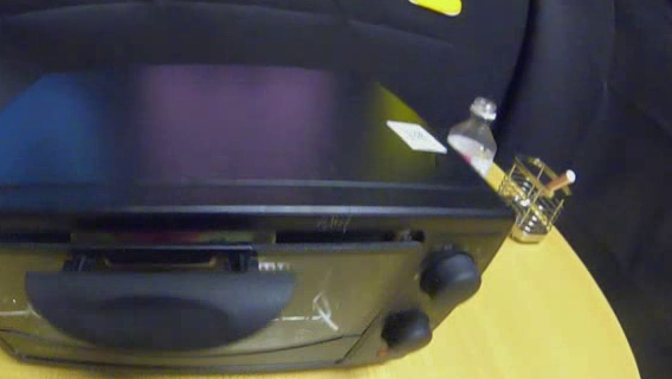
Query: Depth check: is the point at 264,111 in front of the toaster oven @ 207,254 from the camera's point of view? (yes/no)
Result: No.
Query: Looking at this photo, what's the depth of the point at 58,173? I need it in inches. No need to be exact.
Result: It's roughly 6 in from the lens.
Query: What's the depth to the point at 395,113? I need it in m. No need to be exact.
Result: The camera is 0.28 m from the point at 395,113.
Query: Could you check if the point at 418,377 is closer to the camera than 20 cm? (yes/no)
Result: No.
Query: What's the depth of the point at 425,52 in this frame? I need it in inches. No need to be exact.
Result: Maybe 34 in.
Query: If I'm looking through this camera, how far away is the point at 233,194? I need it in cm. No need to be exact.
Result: Around 15 cm.
